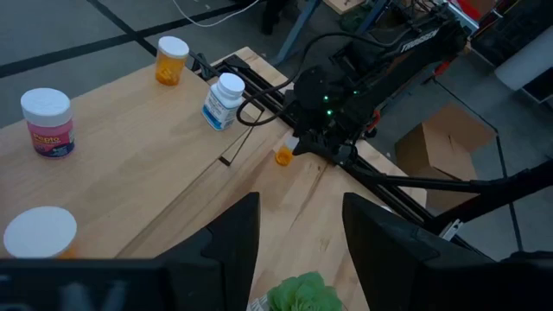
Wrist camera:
- Should the robot move its gripper left or right to get away from the pinkish medicine bottle near <45, 103>?
= right
- In the picture, would the white bottle near <223, 100> be moved right or left to get to the pinkish medicine bottle near <45, 103>?
= left
- In comparison with the cap near <171, 46>, is the pinkish medicine bottle near <45, 103> positioned left or right in the photo?
= left
